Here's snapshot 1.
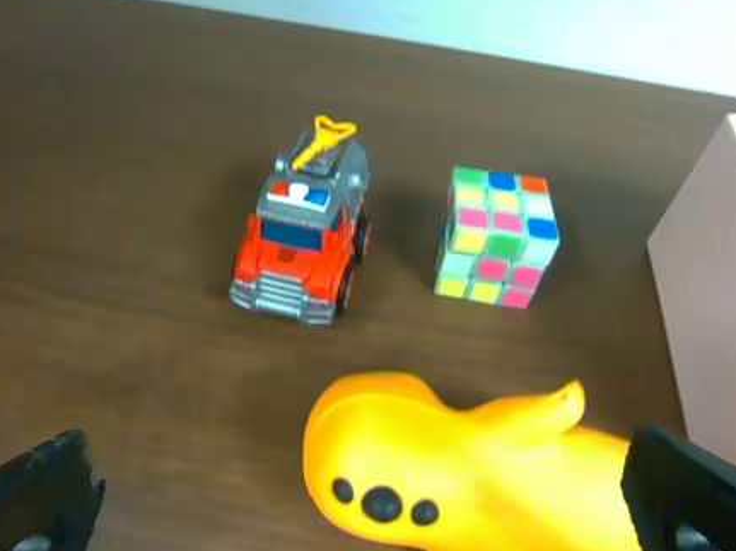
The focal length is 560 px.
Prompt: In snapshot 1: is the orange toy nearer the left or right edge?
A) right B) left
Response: A

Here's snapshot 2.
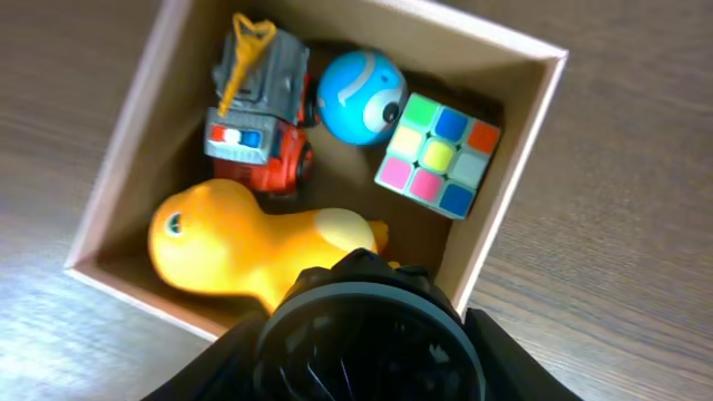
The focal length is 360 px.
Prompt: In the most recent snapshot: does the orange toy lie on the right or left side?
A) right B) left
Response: B

